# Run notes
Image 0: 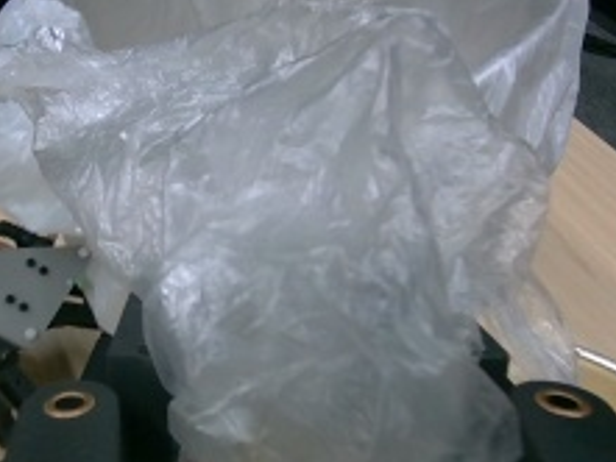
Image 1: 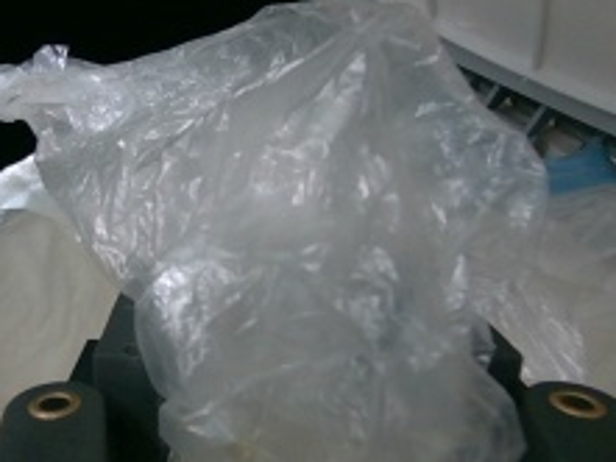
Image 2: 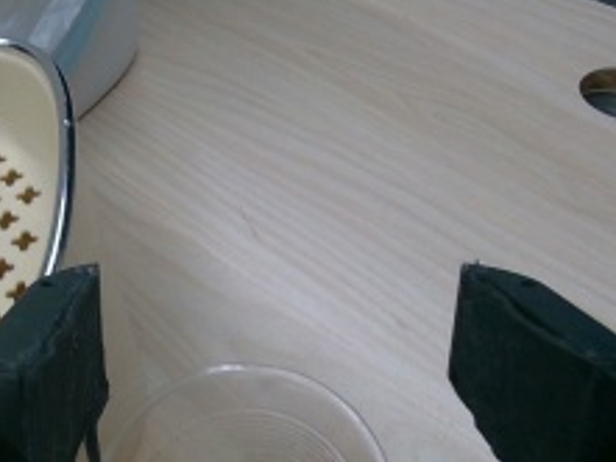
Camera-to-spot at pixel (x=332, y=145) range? 13.8 inches
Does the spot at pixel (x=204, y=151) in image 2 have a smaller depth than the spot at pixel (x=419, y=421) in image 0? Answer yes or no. No
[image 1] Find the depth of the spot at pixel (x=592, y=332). 6.9 inches
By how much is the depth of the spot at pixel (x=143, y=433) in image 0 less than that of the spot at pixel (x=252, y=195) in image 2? 10.0 inches
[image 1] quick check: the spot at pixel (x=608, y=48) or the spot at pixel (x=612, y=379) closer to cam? The spot at pixel (x=608, y=48)
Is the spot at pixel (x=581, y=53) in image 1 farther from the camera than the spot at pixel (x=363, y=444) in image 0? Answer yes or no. Yes
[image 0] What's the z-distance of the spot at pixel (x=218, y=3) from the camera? 13.9 inches
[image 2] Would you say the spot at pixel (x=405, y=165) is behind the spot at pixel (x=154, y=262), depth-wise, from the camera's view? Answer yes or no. Yes
